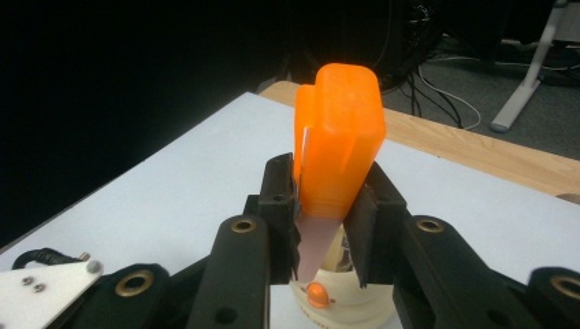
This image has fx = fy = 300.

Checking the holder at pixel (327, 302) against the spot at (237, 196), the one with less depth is the holder at pixel (327, 302).
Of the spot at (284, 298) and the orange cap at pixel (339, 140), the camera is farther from the spot at (284, 298).
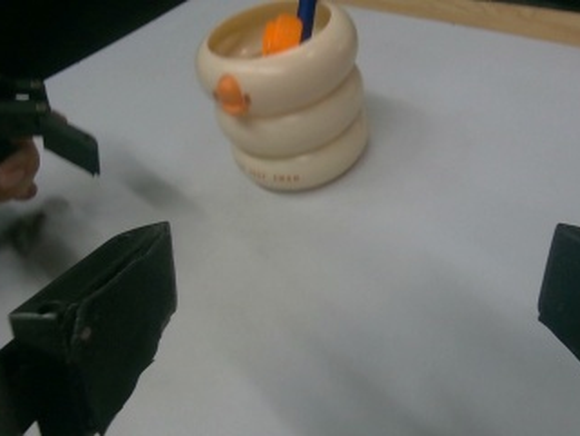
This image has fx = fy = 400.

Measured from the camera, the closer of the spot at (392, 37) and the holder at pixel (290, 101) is the holder at pixel (290, 101).
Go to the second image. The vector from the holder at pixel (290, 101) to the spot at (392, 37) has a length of 23.2 cm.
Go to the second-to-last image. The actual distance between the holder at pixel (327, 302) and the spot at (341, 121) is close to 17.6 cm.
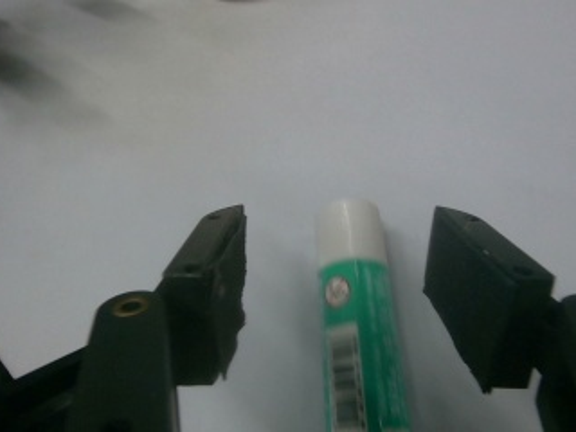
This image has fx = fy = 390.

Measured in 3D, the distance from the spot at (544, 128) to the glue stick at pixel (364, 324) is 13.6 cm.
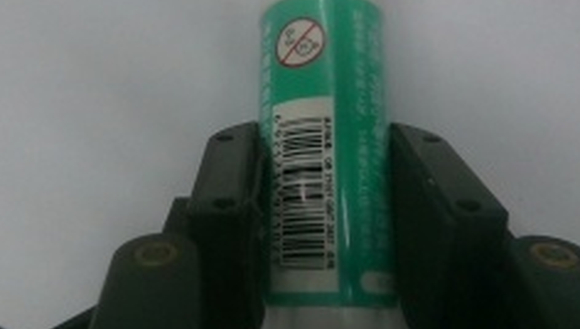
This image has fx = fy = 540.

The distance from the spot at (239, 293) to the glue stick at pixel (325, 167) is 2.1 cm.
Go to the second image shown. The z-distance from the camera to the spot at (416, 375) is 18.4 cm.
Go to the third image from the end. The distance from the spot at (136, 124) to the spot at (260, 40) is 17.7 cm.
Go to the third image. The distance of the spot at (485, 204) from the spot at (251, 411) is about 12.3 cm.
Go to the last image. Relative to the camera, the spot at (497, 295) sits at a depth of 7.1 cm.
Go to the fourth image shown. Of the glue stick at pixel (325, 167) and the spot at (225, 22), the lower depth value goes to the glue stick at pixel (325, 167).
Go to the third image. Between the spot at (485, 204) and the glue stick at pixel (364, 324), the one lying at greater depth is the spot at (485, 204).
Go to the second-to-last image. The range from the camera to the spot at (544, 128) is 17.9 cm.
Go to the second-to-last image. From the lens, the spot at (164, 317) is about 6.4 cm away.
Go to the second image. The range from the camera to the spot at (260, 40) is 28.2 cm.
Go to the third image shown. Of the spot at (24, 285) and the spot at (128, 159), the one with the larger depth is the spot at (128, 159).
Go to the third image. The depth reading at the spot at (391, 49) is 22.7 cm.
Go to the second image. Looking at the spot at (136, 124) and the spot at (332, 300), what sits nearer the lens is the spot at (332, 300).
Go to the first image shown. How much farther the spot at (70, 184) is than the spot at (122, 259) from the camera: 40.3 cm.
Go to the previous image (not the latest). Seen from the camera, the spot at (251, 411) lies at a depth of 13.5 cm.
